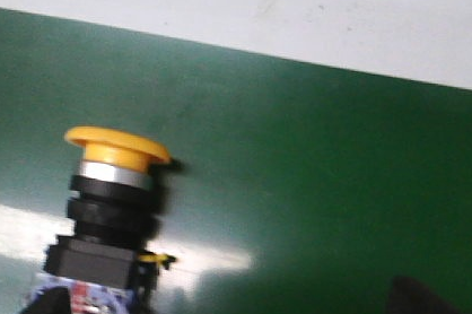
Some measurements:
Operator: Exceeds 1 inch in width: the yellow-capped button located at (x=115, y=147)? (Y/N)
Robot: N
